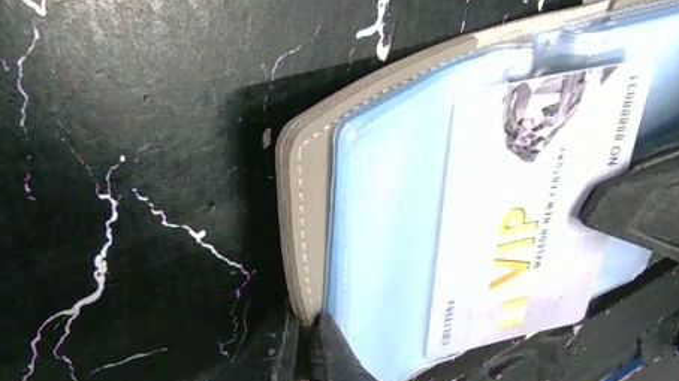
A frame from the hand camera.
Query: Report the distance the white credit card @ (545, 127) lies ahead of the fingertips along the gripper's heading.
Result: approx. 36 millimeters
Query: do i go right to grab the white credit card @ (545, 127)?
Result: yep
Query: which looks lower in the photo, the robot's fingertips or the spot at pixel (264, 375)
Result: the spot at pixel (264, 375)
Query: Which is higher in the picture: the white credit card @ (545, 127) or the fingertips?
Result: the white credit card @ (545, 127)
